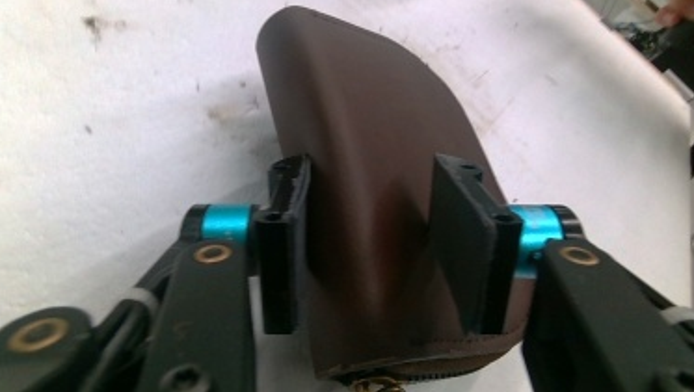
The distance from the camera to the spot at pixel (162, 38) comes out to 142 mm.
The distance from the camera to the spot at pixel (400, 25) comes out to 229 mm.
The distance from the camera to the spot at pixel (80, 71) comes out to 120 mm.
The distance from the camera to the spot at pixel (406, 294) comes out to 94 mm.
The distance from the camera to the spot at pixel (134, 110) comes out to 122 mm.
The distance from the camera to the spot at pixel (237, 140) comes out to 135 mm.
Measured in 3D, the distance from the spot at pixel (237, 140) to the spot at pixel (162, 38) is 49 mm.
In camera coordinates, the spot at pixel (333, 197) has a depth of 97 mm.
